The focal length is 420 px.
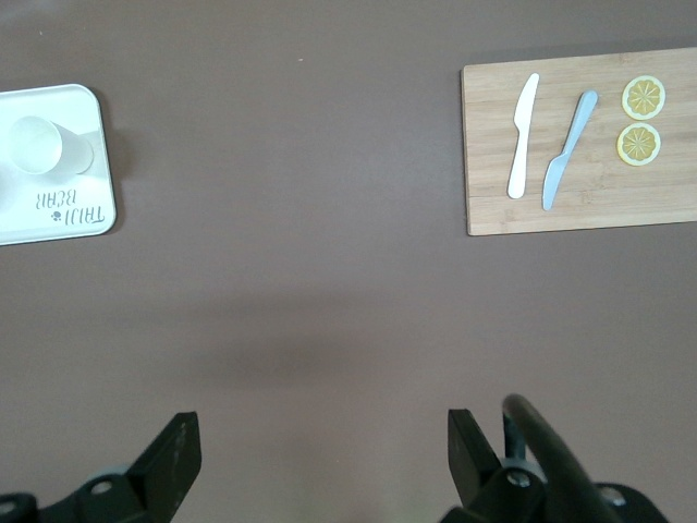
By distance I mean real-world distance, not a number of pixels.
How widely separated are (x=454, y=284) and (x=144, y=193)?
19.11 inches

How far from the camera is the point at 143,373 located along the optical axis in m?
0.657

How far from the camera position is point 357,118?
2.001ft

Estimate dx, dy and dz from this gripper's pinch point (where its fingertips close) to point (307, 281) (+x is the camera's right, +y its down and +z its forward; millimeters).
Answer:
(-55, -32, 471)

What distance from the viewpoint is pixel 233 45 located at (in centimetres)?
60.6

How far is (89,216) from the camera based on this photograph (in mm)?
634

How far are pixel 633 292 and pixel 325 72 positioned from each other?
1.824 ft

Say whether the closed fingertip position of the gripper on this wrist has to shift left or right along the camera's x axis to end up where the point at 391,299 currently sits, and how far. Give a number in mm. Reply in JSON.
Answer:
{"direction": "right", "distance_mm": 71}

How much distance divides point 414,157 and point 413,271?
0.167 m

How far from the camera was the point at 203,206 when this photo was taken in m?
0.630

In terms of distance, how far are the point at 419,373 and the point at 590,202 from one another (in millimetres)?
351

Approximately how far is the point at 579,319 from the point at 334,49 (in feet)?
1.758

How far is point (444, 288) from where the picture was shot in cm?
62.9

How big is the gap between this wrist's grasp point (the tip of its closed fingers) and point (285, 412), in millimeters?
529

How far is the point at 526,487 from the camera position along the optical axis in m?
0.100

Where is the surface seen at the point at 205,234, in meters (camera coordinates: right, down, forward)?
(-0.220, -0.043, 0.633)

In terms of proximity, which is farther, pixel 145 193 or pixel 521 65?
pixel 145 193

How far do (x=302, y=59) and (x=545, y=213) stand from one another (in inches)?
16.28

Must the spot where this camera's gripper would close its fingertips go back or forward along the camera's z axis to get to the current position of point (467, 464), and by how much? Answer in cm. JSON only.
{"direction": "back", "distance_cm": 4.1}

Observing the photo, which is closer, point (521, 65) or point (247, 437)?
point (521, 65)

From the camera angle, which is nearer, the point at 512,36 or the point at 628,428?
the point at 512,36

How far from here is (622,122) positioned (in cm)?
58.4

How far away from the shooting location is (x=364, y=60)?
60.2 centimetres

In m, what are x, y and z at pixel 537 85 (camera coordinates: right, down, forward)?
(0.260, -0.249, 0.585)

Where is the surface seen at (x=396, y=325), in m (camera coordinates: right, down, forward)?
(0.069, 0.093, 0.636)
